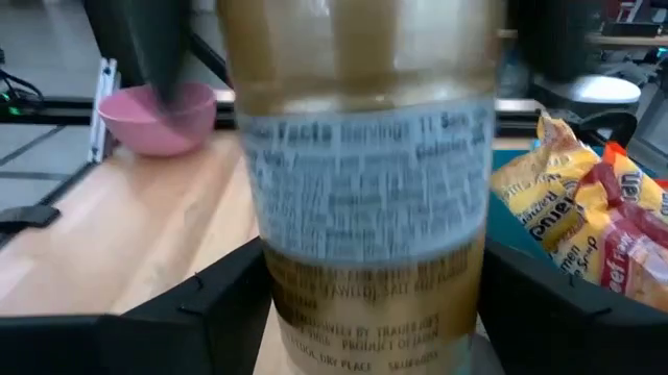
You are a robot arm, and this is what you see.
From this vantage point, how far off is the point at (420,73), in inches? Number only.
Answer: 2.4
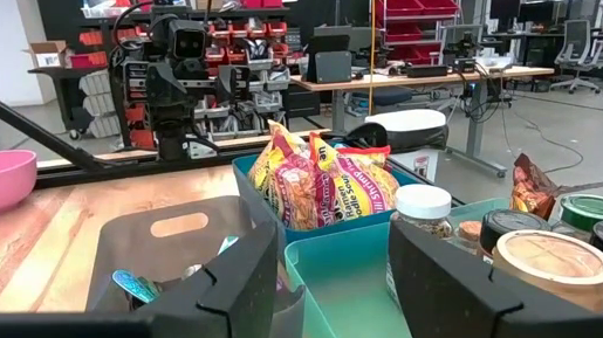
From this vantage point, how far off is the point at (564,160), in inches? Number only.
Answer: 119.8
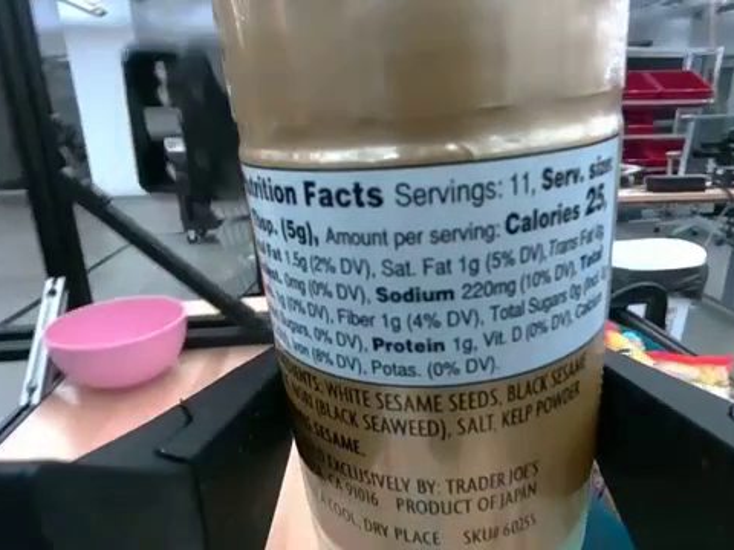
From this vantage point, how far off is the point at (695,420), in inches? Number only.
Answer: 2.7
